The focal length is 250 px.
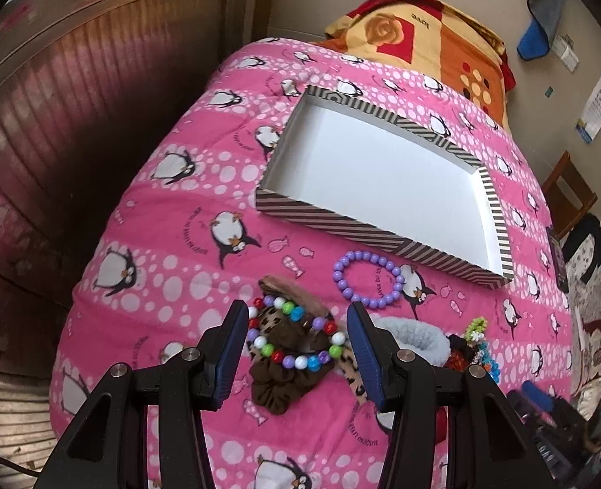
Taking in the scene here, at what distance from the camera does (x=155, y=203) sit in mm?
228

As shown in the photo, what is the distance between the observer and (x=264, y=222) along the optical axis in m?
0.244

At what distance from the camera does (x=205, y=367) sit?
0.230ft

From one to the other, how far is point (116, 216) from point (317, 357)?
0.242 m

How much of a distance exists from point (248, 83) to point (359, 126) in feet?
0.623

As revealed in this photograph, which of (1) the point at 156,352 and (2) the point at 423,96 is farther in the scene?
(2) the point at 423,96

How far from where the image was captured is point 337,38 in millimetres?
504

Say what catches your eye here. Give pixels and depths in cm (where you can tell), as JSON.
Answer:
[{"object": "leopard-print fabric band", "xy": [350, 367]}, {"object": "grey fluffy scrunchie", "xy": [416, 338], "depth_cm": 17.9}, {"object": "folded orange-red blanket", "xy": [429, 42]}, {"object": "blue cloth", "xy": [538, 34]}, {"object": "pink quilt", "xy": [169, 267], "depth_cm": 20.2}]

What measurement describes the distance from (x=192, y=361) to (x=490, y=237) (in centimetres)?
39.1

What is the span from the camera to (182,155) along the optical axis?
0.257m

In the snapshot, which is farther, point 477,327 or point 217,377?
point 477,327

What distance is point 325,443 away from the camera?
0.527 ft

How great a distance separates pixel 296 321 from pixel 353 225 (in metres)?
0.100

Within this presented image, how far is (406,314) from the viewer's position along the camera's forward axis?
226mm

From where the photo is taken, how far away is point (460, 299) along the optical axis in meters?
0.249

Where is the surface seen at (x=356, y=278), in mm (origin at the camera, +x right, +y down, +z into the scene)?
(54, 32, 237)

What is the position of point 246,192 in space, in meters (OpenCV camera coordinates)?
(-0.056, -0.054, 0.254)

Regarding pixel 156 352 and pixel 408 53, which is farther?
pixel 408 53
